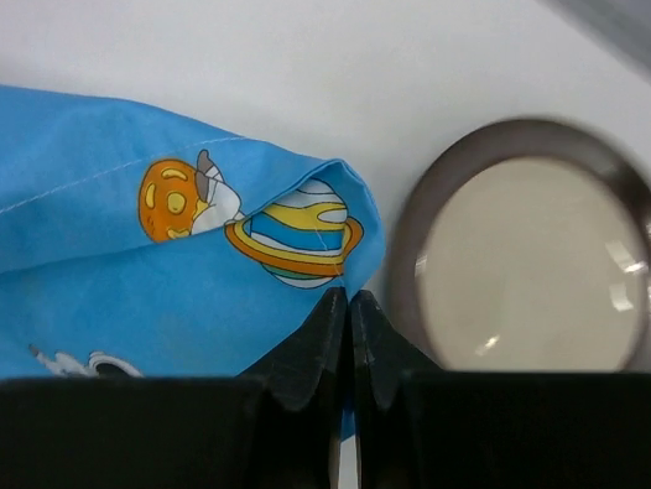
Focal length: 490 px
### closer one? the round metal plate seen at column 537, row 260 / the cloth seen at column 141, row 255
the cloth

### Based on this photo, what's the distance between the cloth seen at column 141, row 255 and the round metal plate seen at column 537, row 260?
28.5 centimetres

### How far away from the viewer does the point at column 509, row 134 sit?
36.2 centimetres

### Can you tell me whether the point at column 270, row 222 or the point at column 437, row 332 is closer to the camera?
the point at column 270, row 222

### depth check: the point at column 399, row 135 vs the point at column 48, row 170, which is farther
the point at column 399, row 135

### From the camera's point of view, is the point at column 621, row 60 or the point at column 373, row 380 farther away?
the point at column 621, row 60

